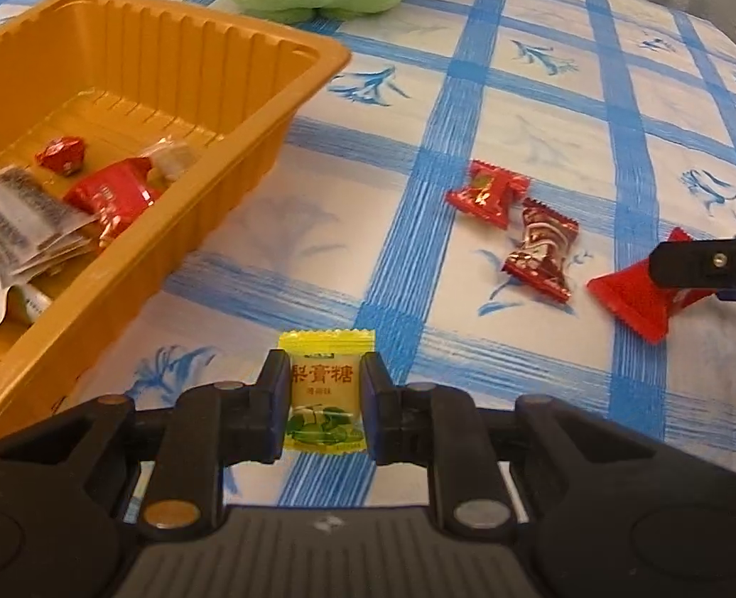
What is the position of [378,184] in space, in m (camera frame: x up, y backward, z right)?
(0.058, -0.267, 0.005)

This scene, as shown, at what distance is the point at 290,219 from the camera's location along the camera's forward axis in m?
0.25

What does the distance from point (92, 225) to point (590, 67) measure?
0.37 metres

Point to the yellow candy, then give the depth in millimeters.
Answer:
[326, 400], 146 millimeters

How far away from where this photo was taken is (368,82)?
31.7 centimetres

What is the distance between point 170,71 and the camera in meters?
0.27

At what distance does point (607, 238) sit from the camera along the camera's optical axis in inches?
10.16

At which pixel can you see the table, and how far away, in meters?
(611,117), 0.325 meters

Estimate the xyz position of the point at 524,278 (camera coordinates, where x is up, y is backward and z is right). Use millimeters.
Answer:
(8, -228, 69)

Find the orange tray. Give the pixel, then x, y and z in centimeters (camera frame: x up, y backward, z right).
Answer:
[227, 39], at (13.3, -24.4, -7.2)

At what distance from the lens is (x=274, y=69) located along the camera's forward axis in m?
0.24

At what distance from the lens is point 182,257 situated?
0.22 meters

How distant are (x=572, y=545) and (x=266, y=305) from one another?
0.18 m

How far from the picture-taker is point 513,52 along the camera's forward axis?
36.5 centimetres

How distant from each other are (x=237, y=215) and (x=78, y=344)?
0.11 m

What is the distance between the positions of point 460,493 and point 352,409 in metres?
0.08

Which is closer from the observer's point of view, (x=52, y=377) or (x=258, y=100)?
(x=52, y=377)

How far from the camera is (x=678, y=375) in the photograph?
215 millimetres

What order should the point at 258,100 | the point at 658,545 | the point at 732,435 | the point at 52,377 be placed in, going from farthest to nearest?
1. the point at 258,100
2. the point at 732,435
3. the point at 52,377
4. the point at 658,545

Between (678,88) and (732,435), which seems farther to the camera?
(678,88)
